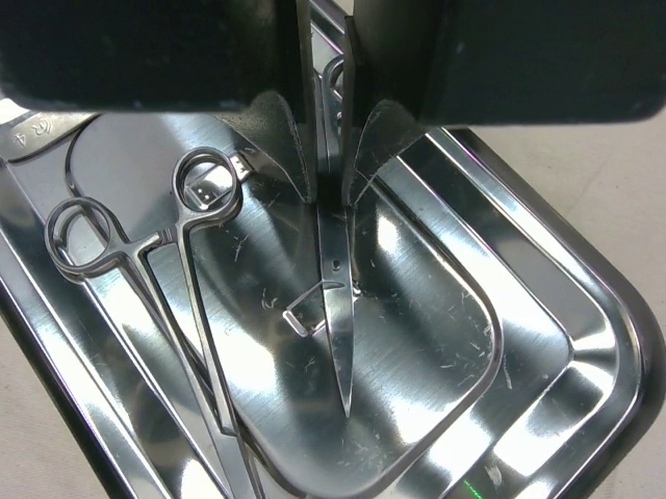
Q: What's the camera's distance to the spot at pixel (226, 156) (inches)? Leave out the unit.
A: 5.9
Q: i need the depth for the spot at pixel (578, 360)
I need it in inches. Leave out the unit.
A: 5.2
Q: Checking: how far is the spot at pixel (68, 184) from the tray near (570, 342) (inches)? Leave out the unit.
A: 7.3
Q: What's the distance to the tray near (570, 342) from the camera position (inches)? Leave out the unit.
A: 5.3
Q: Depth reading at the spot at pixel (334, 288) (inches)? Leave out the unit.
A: 5.3
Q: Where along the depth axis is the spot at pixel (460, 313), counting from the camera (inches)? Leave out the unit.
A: 5.4
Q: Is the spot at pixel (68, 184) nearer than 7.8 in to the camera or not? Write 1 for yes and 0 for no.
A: 1
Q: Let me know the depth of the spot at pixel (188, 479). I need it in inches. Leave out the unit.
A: 4.8
